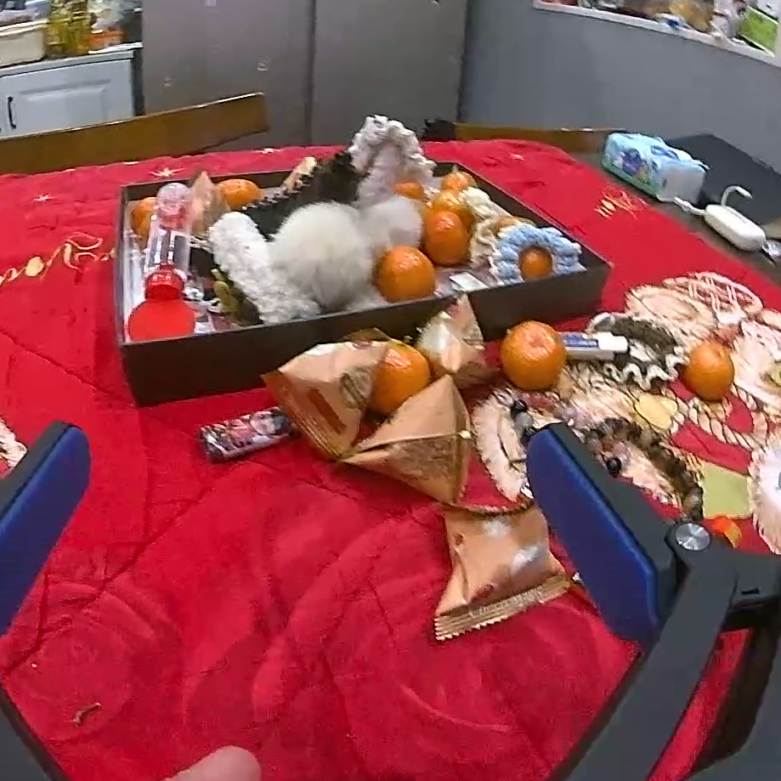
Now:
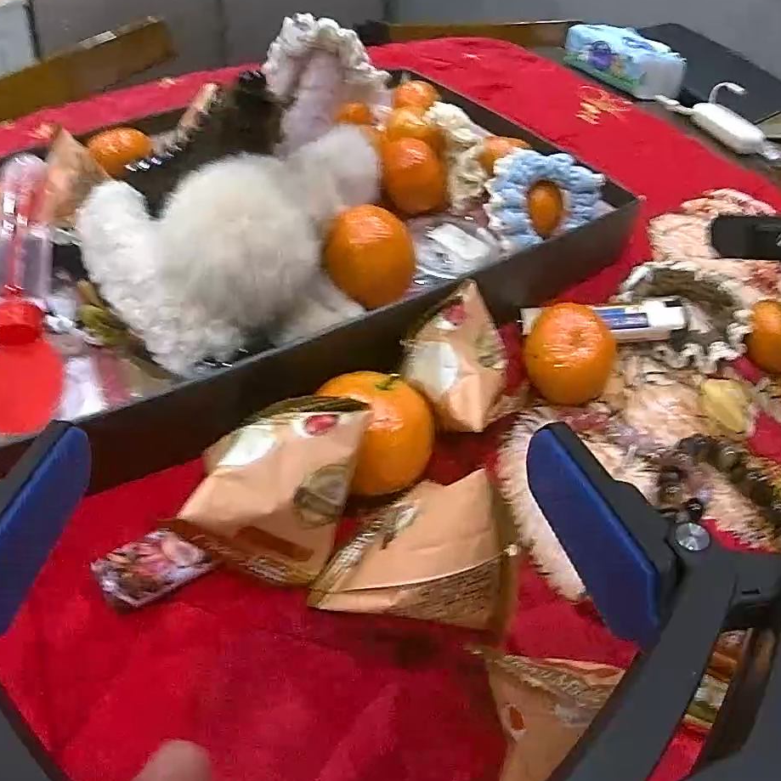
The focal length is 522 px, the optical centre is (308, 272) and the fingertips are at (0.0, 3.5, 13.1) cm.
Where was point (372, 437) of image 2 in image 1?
[388, 368]
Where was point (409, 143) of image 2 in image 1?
[446, 214]
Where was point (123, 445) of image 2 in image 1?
[235, 358]
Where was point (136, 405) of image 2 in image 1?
[252, 329]
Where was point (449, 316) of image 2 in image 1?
[448, 311]
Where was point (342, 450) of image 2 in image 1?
[371, 360]
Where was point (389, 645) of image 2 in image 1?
[384, 501]
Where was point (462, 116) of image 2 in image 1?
[484, 197]
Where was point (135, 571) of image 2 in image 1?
[230, 433]
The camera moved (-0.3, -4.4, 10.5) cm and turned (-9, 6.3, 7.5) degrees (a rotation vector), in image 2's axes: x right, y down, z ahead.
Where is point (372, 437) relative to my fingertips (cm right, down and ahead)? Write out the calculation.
In image 1: (388, 368)
Lens distortion: small
Without the rotation = (388, 368) rotated by (9, -6.3, -7.5) degrees = (336, 277)
Disparity in y = 277 - 437 = -160 px
Pixels from centre = 277 - 272 = 5 px
Depth = (focal length * move down - pixels from centre * move ahead) / disparity = (522 * (-4.4) - 5 * 10.5) / (-160) = (-2296.8 - 52.5) / (-160) = -2349.3 / (-160) = 14.7 cm
Right of the camera: about 1.9 cm
Down from the camera: about 4.8 cm
From the fingertips = (right, down, depth) - fingertips = (1.9, 4.8, 14.7) - (0.0, 3.5, 13.1) = (1.9, 1.3, 1.6) cm
If I closed now, would that point be between the fingertips? maybe
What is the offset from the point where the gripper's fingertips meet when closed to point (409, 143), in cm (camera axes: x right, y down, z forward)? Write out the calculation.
In image 1: (446, 214)
Lens distortion: too large to triangulate
Depth by eye: about 25.8 cm
Right of the camera: about 5.2 cm
Down from the camera: about -6.6 cm
From the fingertips = (right, down, depth) - fingertips = (5.2, -6.6, 25.8) - (0.0, 3.5, 13.1) = (5.2, -10.1, 12.7) cm
If I closed now, would that point be between the fingertips? no
